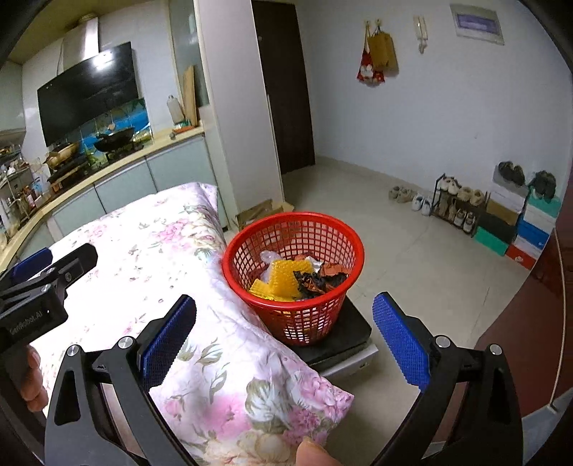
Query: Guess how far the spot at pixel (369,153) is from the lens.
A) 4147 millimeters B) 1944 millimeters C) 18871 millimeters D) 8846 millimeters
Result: B
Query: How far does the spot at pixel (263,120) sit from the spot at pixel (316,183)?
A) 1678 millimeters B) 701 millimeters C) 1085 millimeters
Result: C
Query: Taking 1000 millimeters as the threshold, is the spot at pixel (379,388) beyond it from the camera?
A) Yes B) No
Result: B
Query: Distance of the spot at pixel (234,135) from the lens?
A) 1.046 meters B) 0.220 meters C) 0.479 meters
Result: A
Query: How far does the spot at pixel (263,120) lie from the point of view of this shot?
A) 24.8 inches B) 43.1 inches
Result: B
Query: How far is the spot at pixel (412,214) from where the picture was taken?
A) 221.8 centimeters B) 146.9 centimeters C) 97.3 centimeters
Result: B
